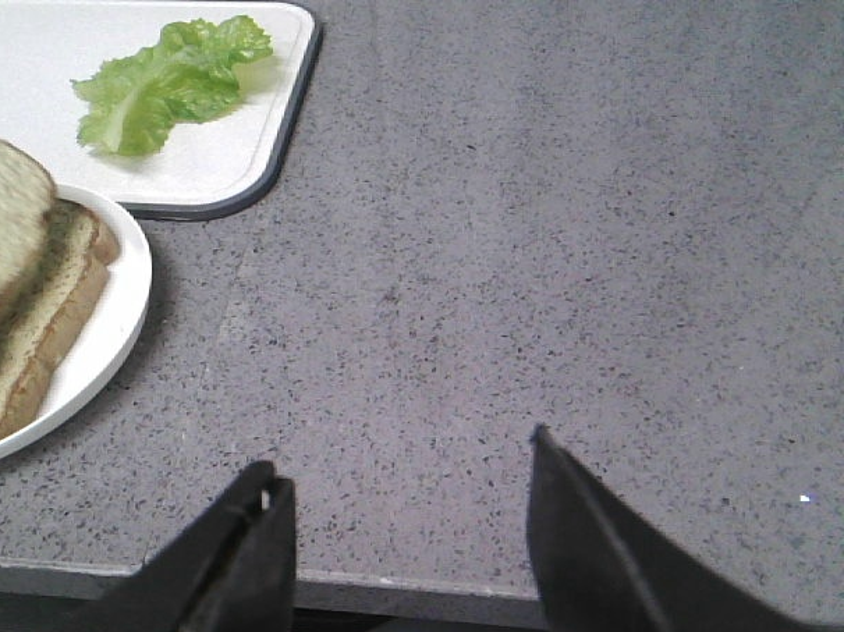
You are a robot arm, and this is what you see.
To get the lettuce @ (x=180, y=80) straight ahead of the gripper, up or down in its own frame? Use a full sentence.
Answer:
To aim directly at the lettuce @ (x=180, y=80), the end effector must shift, in its own frame, up.
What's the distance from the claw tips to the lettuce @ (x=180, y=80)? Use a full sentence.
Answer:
The lettuce @ (x=180, y=80) sits 40.8 cm from the gripper's fingertips.
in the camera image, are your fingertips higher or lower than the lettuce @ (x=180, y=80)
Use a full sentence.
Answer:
In the camera image, the fingertips appear lower than the lettuce @ (x=180, y=80).
